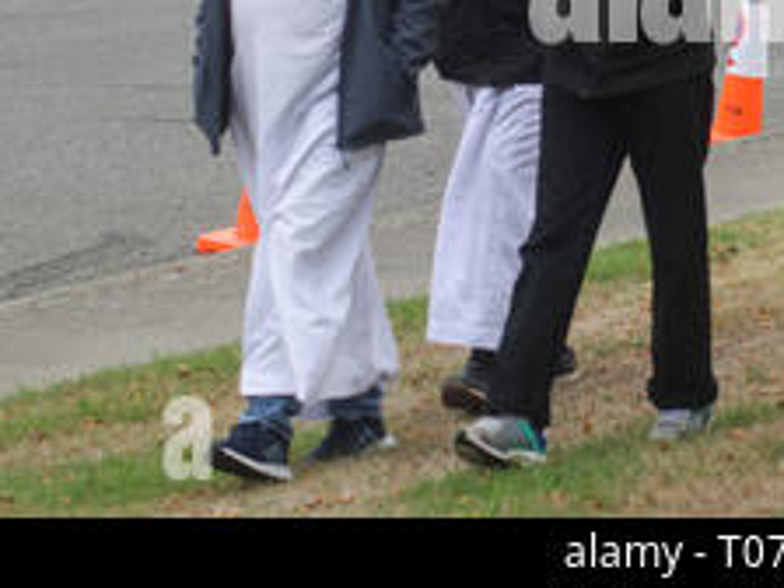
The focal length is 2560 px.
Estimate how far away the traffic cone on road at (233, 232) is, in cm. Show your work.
Opposite edges: (196, 250), (249, 199)
Real size ≈ 27.7 cm
Apparent size = √((249 - 196)² + (250 - 199)²) = 74 px
Depth = focal length × real size / apparent size = 2560 × 27.7 / 74 = 958.3 cm
